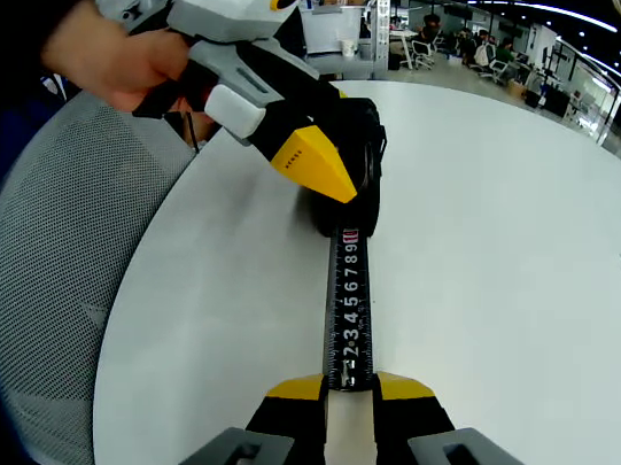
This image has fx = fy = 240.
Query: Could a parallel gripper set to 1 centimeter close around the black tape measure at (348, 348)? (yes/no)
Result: No
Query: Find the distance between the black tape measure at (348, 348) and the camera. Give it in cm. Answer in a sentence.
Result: It's 12.0 centimeters away.
